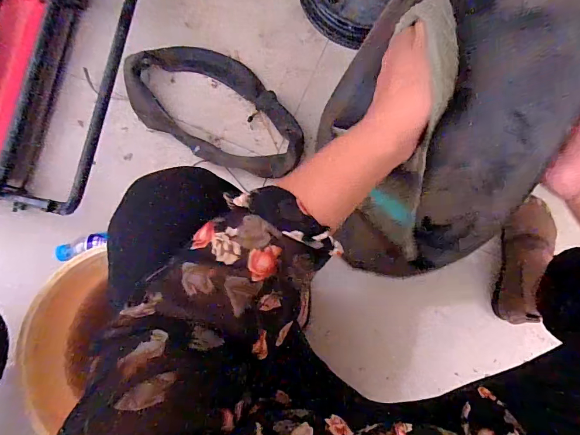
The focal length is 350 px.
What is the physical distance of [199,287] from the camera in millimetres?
233

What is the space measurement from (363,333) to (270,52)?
26.45 inches

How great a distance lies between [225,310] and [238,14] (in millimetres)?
754

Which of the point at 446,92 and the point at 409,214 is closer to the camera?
the point at 446,92

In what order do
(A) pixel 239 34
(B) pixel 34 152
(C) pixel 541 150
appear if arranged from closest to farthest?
(C) pixel 541 150, (B) pixel 34 152, (A) pixel 239 34

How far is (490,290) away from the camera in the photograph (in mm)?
717

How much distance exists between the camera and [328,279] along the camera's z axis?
81.5 centimetres

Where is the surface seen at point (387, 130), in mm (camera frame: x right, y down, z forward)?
(70, -63, 253)

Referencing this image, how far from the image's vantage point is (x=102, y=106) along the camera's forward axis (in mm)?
598

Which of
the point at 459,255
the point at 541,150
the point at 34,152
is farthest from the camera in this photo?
the point at 34,152

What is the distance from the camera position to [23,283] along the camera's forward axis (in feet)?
3.352

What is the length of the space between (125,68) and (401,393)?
896 millimetres

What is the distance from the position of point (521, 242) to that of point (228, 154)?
1.981ft

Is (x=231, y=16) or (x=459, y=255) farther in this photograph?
(x=231, y=16)

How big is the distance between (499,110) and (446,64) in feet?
0.184

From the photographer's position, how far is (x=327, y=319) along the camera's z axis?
0.806 m

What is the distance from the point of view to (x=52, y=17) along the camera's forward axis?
70.6cm

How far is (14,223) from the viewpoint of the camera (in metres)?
1.016

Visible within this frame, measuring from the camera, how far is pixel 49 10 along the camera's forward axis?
0.698 metres

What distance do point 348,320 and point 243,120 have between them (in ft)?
1.669

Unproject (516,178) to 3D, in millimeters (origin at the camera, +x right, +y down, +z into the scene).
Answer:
(172, -30, 266)

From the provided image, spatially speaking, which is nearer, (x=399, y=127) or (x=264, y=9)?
(x=399, y=127)

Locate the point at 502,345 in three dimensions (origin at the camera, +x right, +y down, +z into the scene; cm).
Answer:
(41.6, 25.0, 68.5)
